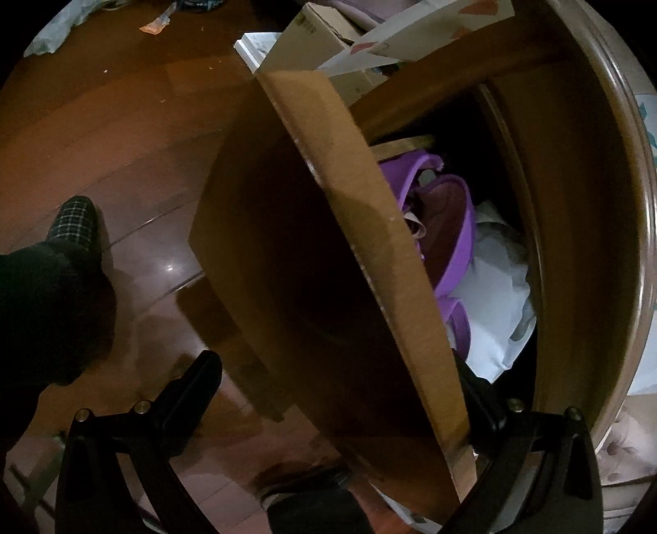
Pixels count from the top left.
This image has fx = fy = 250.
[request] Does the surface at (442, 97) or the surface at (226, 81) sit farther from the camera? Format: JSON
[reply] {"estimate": "surface at (226, 81)"}
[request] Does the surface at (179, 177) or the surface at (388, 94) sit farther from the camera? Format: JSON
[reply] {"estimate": "surface at (179, 177)"}
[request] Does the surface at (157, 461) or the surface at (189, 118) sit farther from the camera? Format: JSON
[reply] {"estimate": "surface at (189, 118)"}
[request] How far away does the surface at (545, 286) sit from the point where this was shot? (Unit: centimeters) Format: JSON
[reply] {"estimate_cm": 11.0}
